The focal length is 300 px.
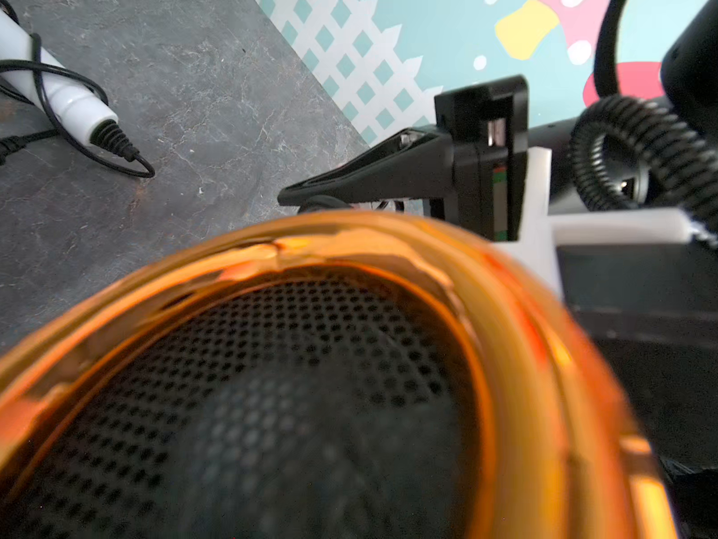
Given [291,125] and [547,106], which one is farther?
[547,106]

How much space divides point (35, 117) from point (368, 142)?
53.8 cm

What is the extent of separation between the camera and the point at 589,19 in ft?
1.484

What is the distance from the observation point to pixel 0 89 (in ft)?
0.651

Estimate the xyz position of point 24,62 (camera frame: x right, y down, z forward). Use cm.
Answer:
(-22.6, -13.1, 18.5)

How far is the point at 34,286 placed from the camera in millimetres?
189

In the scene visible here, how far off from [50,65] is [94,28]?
0.143 m

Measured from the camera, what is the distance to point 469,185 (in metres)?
0.121

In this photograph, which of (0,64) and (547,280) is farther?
(0,64)

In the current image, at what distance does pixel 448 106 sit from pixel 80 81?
0.851ft

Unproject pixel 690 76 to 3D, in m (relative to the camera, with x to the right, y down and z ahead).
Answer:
(0.118, -0.065, 0.114)

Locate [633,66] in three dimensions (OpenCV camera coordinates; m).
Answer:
(0.410, -0.286, 0.471)

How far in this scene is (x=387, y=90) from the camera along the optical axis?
58.7 cm

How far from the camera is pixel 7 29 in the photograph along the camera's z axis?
0.189 m

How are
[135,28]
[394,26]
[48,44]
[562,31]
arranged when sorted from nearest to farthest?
[48,44] → [135,28] → [562,31] → [394,26]

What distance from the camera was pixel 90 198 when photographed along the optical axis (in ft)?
0.754

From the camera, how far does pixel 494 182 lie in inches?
4.80

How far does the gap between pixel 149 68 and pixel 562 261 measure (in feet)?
1.396

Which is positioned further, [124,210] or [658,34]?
[658,34]

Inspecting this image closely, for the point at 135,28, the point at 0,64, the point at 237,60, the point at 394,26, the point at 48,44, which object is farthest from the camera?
the point at 394,26

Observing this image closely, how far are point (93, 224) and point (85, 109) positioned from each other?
0.080m

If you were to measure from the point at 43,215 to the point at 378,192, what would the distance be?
25.3cm

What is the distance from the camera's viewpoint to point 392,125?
0.623 meters
